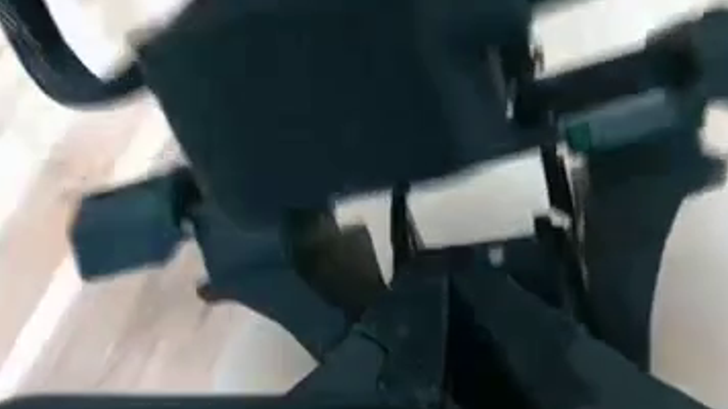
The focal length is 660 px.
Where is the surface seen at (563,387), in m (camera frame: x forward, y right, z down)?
(0.062, 0.019, 0.017)

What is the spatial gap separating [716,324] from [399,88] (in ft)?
0.442

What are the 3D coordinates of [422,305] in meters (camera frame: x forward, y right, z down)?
(0.081, 0.007, 0.012)

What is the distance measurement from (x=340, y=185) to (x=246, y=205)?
0.018m

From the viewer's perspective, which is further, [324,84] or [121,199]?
[121,199]

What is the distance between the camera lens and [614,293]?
0.153 meters

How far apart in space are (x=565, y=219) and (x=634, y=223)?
0.016 metres

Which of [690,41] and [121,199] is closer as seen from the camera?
[690,41]

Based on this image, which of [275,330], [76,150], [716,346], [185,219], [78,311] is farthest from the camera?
[76,150]

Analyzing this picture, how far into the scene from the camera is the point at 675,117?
13.1 centimetres

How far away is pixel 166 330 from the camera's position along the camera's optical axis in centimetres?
24.0

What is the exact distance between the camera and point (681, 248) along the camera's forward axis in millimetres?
202

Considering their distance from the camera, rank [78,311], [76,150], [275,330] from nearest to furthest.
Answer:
1. [275,330]
2. [78,311]
3. [76,150]

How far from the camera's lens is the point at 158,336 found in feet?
0.786

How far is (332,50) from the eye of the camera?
4.05 inches

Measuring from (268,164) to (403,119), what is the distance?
2.5 cm

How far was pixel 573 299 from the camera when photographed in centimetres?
15.7

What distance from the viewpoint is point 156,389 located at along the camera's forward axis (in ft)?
0.745

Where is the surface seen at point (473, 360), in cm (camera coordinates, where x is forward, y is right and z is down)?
(8.2, 1.3, 1.9)

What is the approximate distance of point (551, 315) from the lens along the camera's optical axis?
79 mm

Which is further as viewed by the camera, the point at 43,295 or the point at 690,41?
the point at 43,295

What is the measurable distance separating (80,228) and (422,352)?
0.404 ft

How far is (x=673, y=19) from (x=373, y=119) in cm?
20.0
